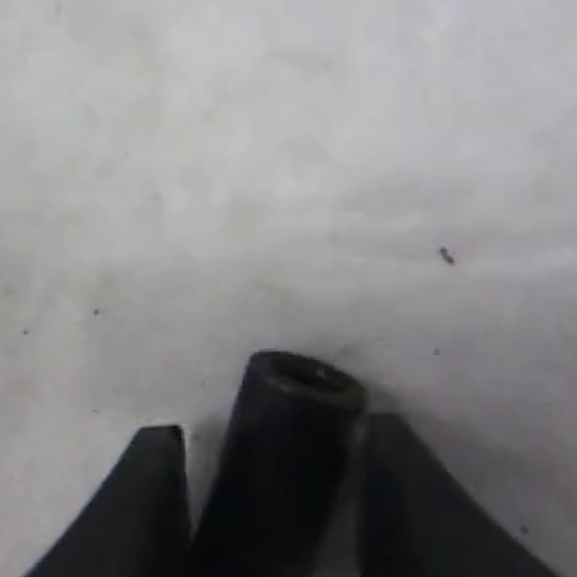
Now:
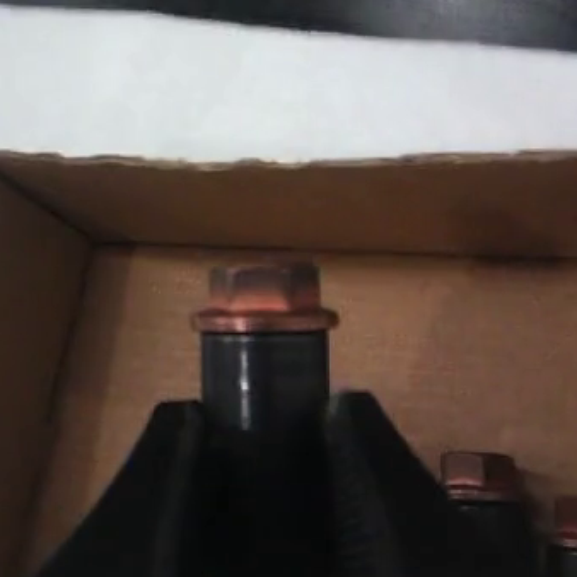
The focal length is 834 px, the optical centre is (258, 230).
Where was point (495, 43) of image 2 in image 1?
out of view
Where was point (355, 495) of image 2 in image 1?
on the gripper
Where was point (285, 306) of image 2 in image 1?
moved
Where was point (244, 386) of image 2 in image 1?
moved
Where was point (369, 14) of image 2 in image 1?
out of view
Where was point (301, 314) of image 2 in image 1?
moved
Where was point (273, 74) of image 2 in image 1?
out of view
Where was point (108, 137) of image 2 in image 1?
out of view
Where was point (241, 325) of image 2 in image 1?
moved
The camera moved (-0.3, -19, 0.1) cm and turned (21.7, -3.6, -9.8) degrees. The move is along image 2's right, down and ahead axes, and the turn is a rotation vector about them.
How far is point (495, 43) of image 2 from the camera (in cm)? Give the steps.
Same point in image 1: out of view, so can't triangulate
Estimated depth ≈ 20.0 cm
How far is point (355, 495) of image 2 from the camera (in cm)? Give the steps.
Same point in image 1: it moves with the camera, so can't triangulate
Estimated depth ≈ 10.1 cm
